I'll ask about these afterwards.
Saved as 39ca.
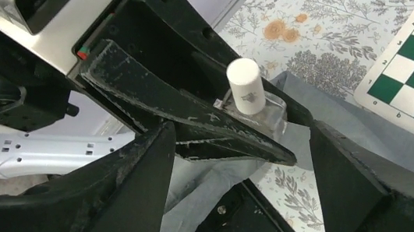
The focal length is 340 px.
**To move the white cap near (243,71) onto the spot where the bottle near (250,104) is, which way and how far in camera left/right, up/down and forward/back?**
0.4 centimetres right, 1.6 centimetres down, 1.3 centimetres forward.

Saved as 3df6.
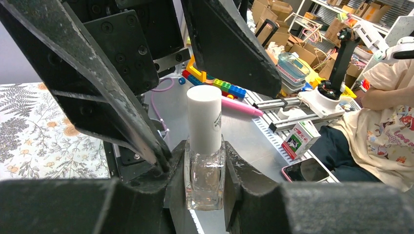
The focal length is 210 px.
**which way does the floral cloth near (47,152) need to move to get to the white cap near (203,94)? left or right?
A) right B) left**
A) right

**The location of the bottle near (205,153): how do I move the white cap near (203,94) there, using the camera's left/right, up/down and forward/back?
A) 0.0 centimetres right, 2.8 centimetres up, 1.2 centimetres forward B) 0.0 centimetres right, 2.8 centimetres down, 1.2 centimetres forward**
B) 0.0 centimetres right, 2.8 centimetres down, 1.2 centimetres forward

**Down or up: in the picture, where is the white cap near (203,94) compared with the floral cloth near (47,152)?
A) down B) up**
B) up

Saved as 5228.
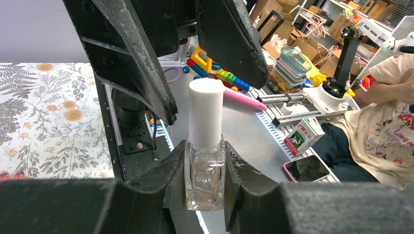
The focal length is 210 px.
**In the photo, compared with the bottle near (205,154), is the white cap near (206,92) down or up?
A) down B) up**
B) up

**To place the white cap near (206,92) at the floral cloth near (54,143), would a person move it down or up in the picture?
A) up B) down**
B) down

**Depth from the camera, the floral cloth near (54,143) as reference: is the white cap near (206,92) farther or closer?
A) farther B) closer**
B) closer

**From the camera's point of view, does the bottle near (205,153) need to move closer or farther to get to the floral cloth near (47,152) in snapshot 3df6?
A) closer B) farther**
B) farther

